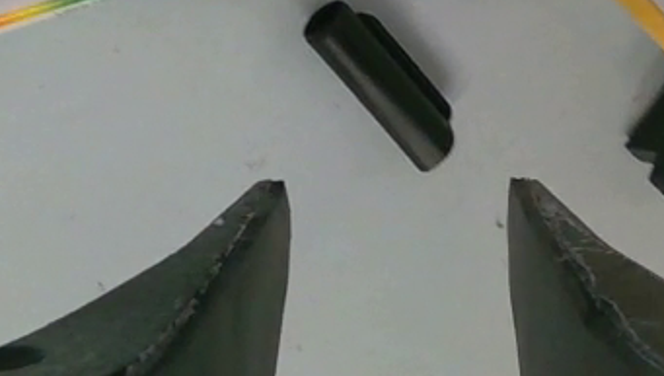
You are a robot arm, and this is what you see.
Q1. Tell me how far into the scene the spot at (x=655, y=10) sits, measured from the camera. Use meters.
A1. About 0.163 meters.

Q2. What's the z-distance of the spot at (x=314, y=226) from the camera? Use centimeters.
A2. About 19.3 centimeters.

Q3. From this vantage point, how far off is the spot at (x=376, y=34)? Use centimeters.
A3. About 17.1 centimeters.

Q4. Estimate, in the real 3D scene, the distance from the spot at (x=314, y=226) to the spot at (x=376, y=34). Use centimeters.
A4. About 4.8 centimeters.

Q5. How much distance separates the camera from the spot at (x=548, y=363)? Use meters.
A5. About 0.106 meters.

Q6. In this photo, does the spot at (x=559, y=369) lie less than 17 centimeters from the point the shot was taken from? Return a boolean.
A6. True

